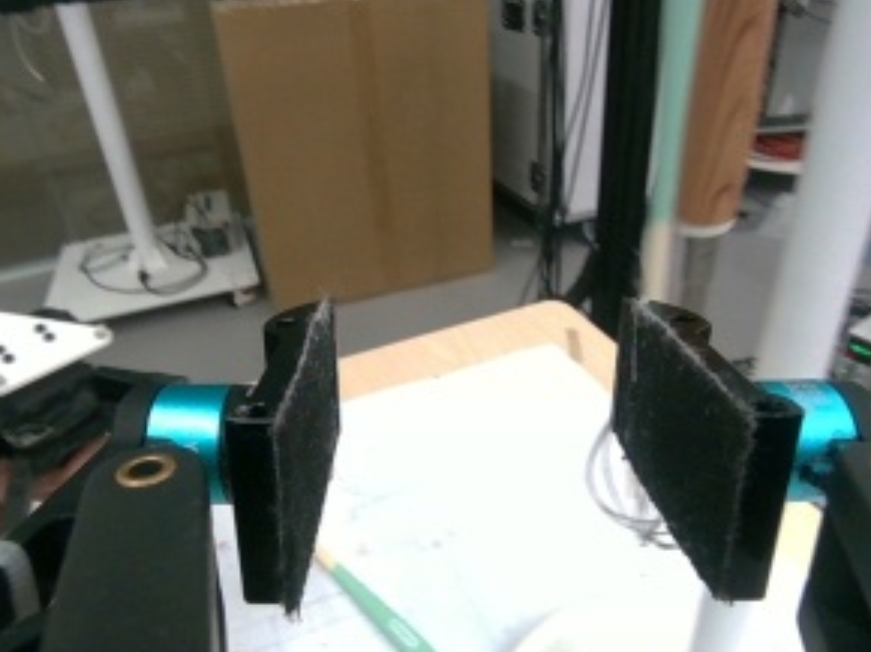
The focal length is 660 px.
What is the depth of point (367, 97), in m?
1.799
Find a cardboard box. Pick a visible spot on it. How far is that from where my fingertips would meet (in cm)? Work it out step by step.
Where the fingertips would meet: at (463, 364), depth ≈ 11.2 cm
Cardboard box: at (352, 61), depth ≈ 174.1 cm
Forward = object depth - fingertip depth = 174.1 - 11.2 = 162.9 cm
Right of the fingertips ≈ -16.7 cm
Down from the fingertips ≈ -71.3 cm
Total distance = √(forward² + right² + down²) = √(162.9² + (-16.7)² + (-71.3)²) = 178.6 cm
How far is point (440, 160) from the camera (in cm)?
195.7
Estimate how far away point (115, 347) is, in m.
1.943
